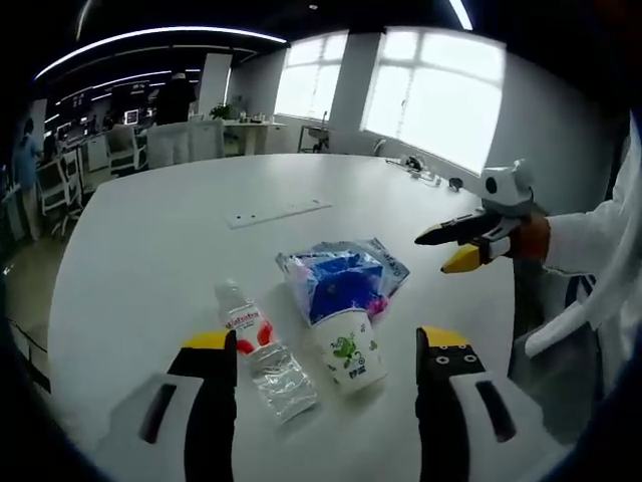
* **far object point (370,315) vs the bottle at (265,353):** point (370,315)
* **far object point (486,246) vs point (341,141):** point (341,141)
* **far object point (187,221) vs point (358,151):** point (358,151)
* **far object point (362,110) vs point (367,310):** point (362,110)
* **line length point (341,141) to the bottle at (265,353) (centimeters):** 329
